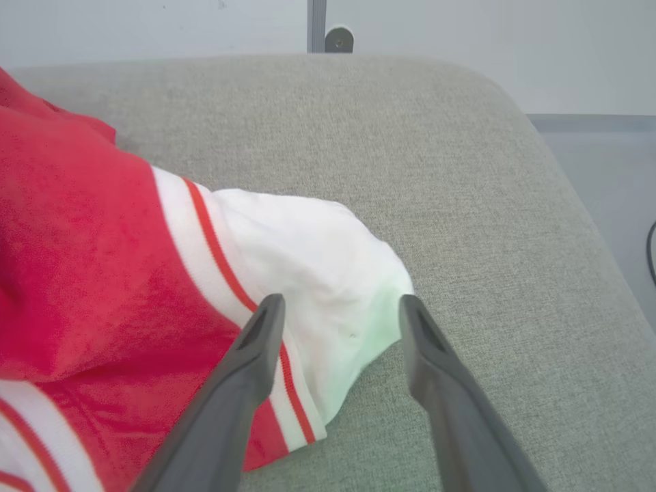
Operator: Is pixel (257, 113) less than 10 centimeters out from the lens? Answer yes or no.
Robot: No
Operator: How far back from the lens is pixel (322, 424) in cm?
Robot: Somewhere near 12.9 centimeters.
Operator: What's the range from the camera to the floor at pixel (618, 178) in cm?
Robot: 74.0 centimeters from the camera.
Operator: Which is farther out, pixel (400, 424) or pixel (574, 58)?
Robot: The farther one is pixel (574, 58).
